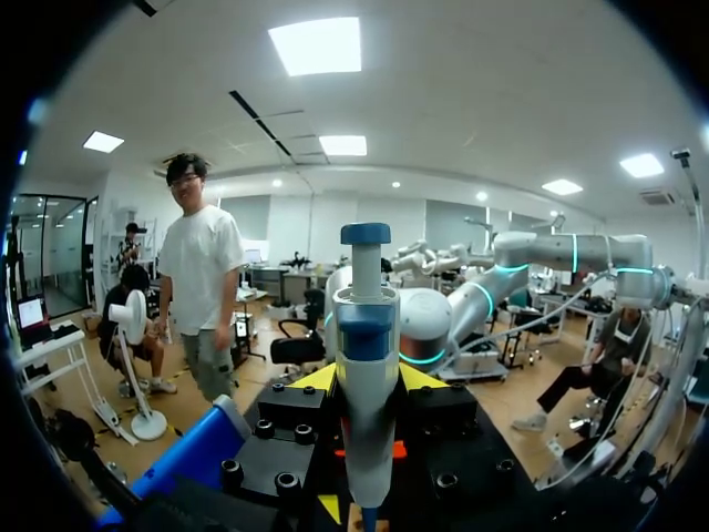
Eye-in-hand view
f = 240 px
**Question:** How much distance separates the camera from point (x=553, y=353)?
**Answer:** about 2.45 m

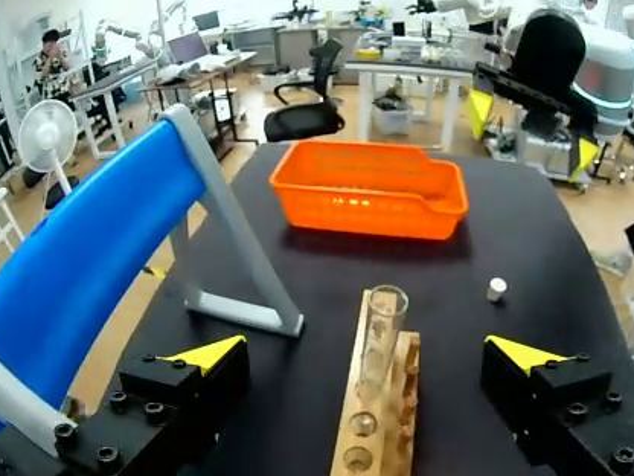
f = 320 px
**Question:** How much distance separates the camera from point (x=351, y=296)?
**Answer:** about 0.42 m

